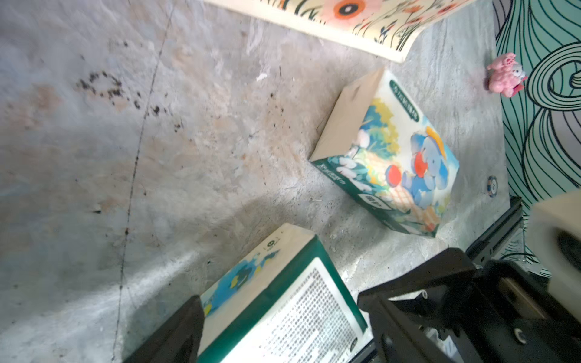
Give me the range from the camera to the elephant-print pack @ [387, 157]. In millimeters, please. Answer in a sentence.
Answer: The camera is separated from the elephant-print pack @ [387, 157] by 169 mm.
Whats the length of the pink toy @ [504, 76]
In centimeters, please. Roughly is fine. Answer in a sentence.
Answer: The longest measurement of the pink toy @ [504, 76] is around 7 cm.
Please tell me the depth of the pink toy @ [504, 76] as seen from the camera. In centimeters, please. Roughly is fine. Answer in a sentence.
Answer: From where the picture was taken, the pink toy @ [504, 76] is about 37 cm away.
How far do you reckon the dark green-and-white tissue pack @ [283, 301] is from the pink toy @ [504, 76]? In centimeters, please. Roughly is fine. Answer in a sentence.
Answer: The 3D distance between the dark green-and-white tissue pack @ [283, 301] and the pink toy @ [504, 76] comes to 52 cm.
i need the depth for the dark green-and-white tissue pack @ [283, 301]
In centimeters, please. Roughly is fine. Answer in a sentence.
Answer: The dark green-and-white tissue pack @ [283, 301] lies at roughly 13 cm from the camera.
